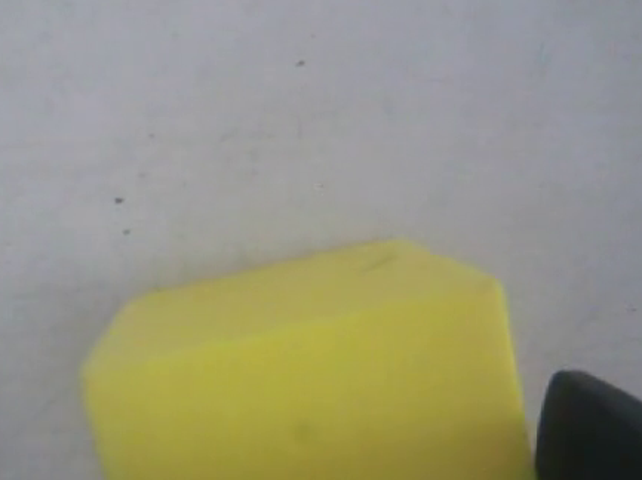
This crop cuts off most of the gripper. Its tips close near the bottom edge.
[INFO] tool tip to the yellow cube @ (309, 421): 2.8 centimetres
